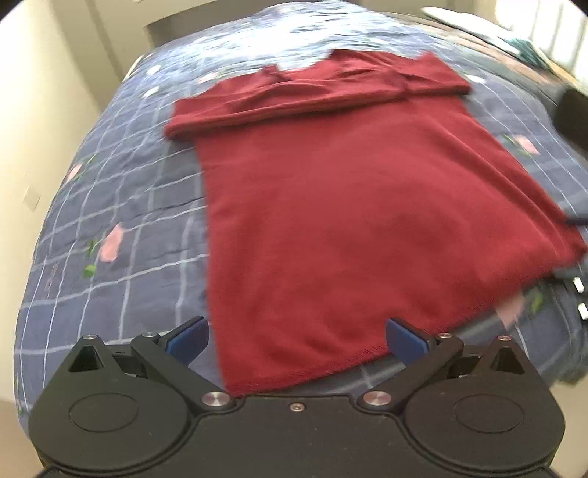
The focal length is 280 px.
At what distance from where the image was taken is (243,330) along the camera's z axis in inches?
7.93

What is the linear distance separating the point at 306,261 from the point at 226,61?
604mm

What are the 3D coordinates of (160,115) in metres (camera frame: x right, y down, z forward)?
(-0.261, -0.266, 0.431)

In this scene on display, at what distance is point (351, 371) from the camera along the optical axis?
0.184 meters

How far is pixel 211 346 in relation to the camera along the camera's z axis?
0.665 feet

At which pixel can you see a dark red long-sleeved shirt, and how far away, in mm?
[349,202], 254 mm

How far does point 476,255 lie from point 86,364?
0.869 feet

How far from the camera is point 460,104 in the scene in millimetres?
326

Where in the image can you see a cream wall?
(29, 110)

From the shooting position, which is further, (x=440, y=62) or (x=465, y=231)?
(x=440, y=62)

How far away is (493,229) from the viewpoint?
0.688 feet

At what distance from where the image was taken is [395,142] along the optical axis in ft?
0.945

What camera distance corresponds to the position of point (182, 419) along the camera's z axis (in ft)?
0.162

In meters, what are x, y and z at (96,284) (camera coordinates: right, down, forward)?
(-0.227, 0.035, 0.250)

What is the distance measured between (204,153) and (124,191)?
13.0 cm

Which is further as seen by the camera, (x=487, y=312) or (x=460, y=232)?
(x=460, y=232)

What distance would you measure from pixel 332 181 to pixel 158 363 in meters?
0.238

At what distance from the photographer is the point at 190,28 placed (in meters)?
1.382

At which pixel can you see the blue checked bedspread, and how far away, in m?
(129, 221), 0.292 m

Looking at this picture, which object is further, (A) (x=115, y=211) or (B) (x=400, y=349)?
(A) (x=115, y=211)
